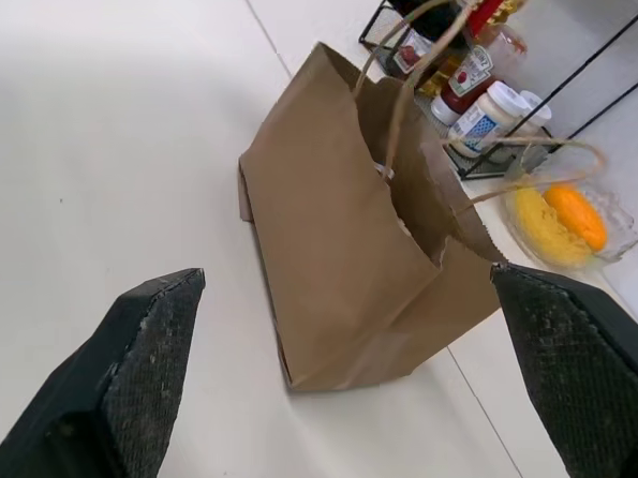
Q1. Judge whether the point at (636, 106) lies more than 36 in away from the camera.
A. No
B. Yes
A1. A

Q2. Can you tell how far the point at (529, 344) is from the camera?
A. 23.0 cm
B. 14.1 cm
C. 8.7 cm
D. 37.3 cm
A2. C

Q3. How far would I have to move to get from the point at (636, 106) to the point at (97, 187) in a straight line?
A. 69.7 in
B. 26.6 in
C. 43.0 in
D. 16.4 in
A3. B

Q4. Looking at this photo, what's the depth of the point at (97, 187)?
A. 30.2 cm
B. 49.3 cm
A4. A

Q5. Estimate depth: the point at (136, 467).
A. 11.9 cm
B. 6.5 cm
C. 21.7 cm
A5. B

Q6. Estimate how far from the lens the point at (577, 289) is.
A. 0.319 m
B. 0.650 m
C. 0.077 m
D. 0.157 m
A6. C

